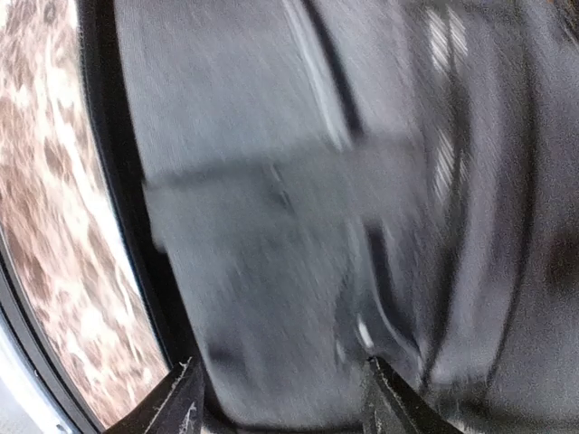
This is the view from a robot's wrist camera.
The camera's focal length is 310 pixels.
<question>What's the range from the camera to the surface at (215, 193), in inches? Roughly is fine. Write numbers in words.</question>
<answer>Three inches.</answer>
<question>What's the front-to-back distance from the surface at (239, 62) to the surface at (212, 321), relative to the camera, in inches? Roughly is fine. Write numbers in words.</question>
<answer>One inch.</answer>
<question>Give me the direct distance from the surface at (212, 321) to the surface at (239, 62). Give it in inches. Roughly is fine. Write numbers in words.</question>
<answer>Three inches.</answer>
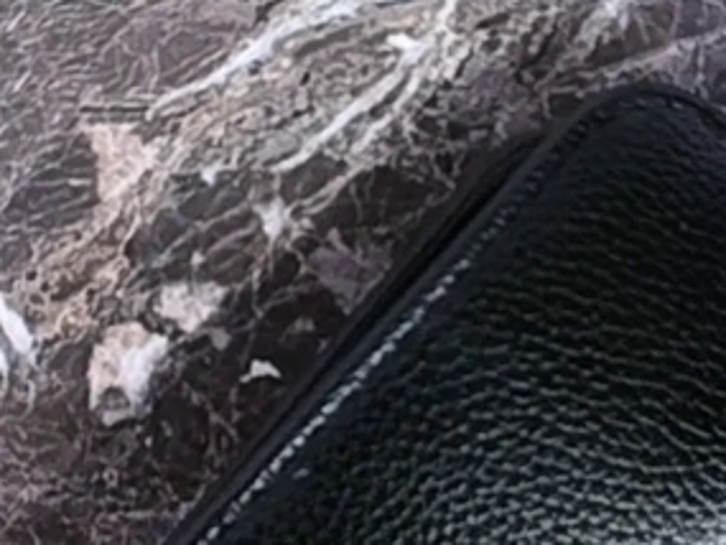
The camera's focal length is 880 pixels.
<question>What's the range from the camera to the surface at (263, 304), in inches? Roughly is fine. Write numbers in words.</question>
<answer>Six inches.</answer>
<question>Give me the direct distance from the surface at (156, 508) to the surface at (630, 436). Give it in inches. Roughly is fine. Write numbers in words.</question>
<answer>Three inches.</answer>
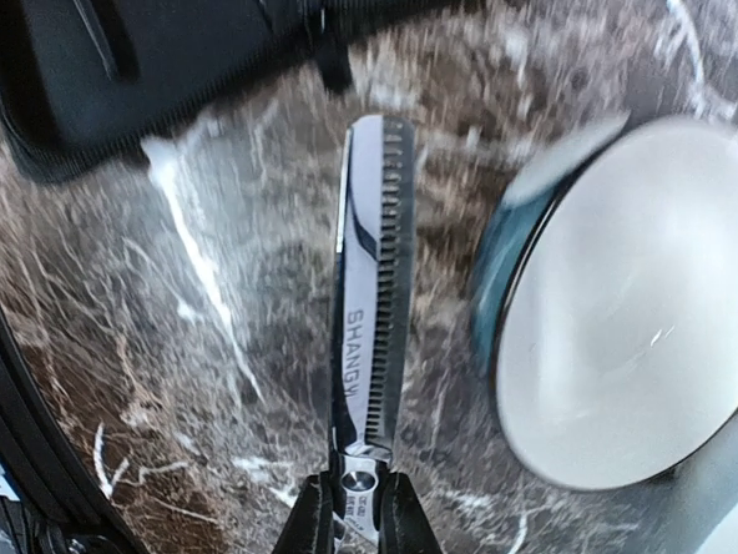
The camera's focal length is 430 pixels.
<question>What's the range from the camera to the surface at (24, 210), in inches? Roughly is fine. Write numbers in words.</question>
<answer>Five inches.</answer>
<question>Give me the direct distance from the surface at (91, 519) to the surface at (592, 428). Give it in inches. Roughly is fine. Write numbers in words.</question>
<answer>Eleven inches.</answer>
